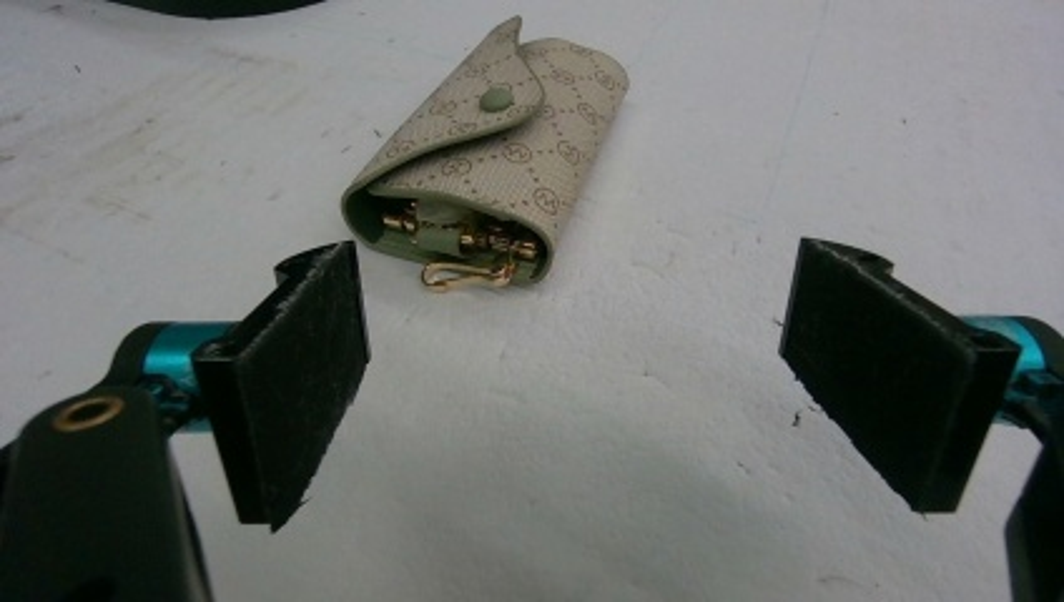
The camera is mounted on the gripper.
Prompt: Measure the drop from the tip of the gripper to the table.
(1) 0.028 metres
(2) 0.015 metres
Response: (1)

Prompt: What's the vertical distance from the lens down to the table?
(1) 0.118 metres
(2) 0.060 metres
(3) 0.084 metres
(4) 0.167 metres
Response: (1)

